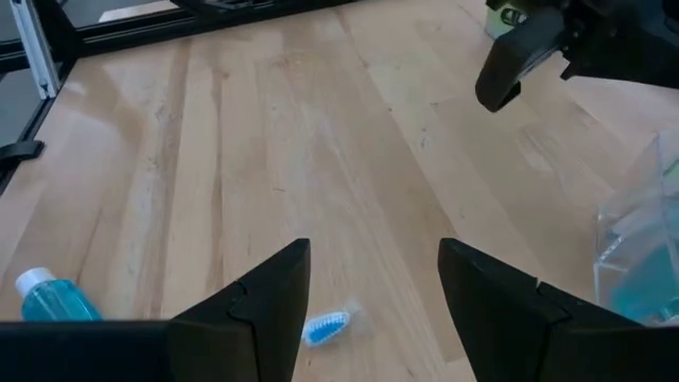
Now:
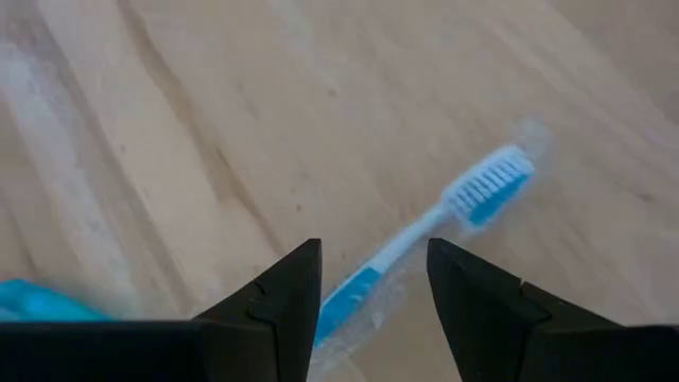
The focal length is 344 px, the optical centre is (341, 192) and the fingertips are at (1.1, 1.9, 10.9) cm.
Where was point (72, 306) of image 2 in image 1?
[89, 307]
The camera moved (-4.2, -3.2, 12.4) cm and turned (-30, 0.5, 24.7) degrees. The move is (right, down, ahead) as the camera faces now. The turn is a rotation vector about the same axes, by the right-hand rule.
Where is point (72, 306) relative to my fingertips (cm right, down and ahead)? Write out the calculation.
Same point in image 1: (89, 307)
Lens distortion: small
Corrected for the turn = (89, 307) rotated by (30, -0.5, -24.7) degrees = (138, 214)
Disparity in y = 214 - 306 = -92 px
Pixels from centre = 214 - 192 = 22 px
Depth = (focal length × move down - pixels from centre × move ahead) / disparity = (344 × (-3.2) - 22 × 12.4) / (-92) = (-1100.8 - 272.8) / (-92) = -1373.6 / (-92) = 14.9 cm
Right of the camera ≈ -11.8 cm
Down from the camera ≈ 5.0 cm
Offset = (right, down, depth) - fingertips = (-11.8, 5.0, 14.9) - (1.1, 1.9, 10.9) = (-12.9, 3.1, 4.0) cm
If I closed now, would that point be between the fingertips? no
